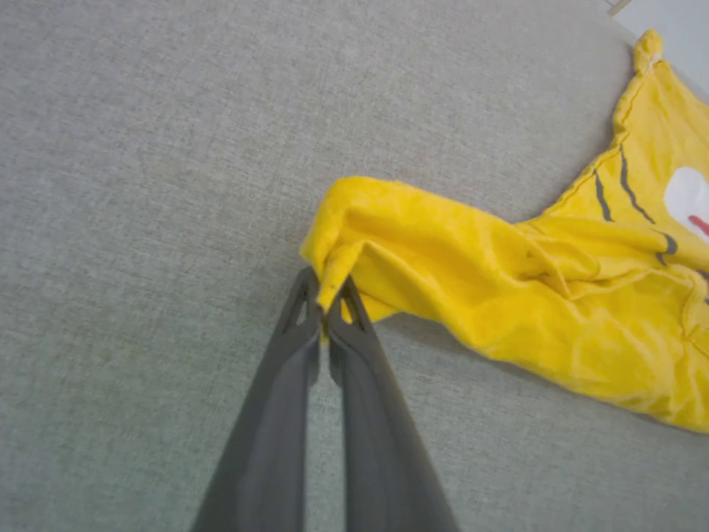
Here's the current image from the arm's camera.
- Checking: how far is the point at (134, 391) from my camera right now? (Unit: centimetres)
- around 10.7 centimetres
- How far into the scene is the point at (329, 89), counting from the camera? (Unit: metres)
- around 0.158 metres
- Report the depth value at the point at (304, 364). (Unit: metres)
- around 0.075 metres
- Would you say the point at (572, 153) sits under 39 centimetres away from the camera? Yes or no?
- yes
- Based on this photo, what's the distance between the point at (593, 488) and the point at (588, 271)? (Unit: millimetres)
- around 99 millimetres
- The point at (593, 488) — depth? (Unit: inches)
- around 6.9 inches
